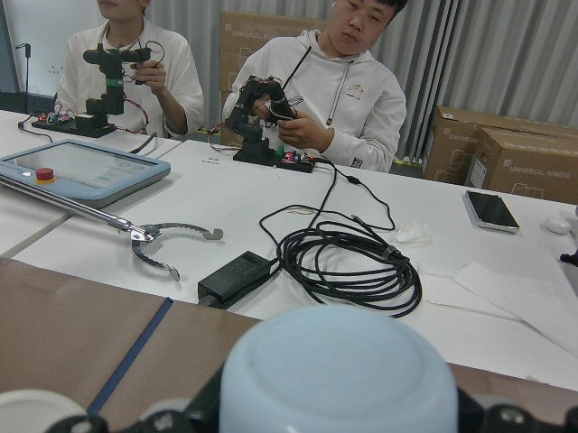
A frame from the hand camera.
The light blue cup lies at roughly 5 inches from the camera.
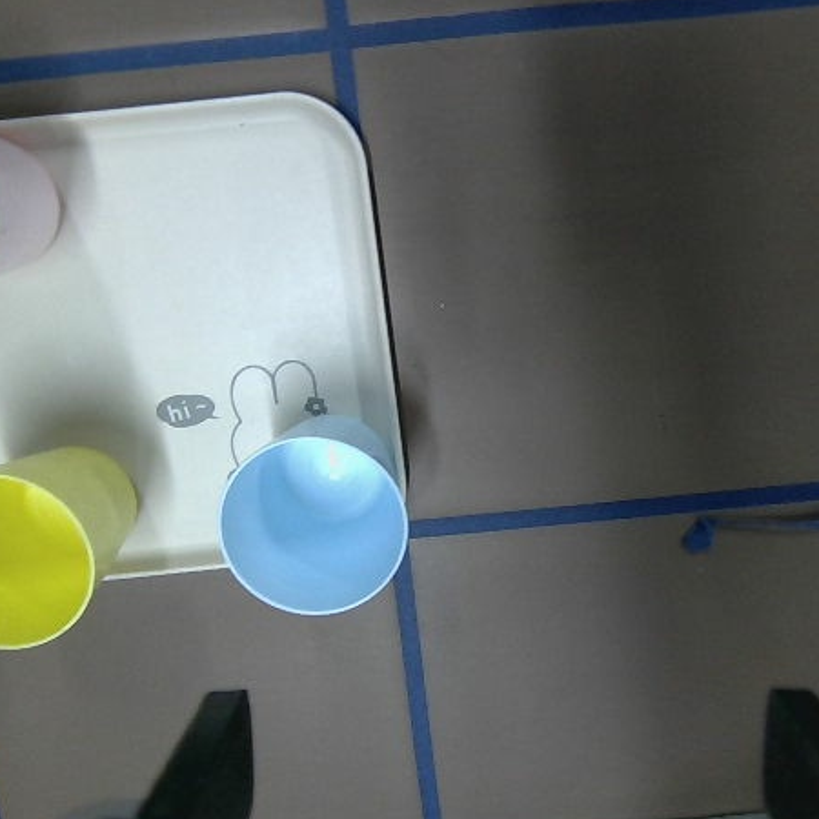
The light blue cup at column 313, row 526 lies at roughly 14 inches from the camera.
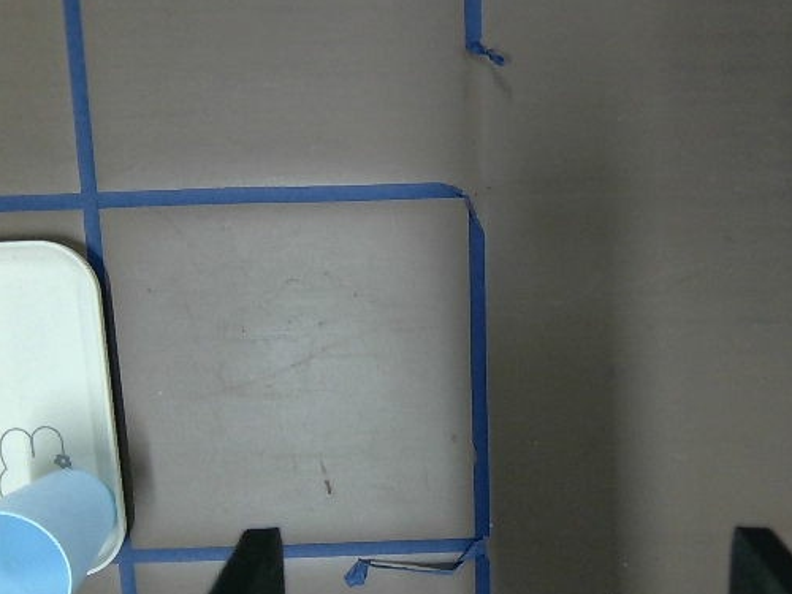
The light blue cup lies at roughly 18 inches from the camera.
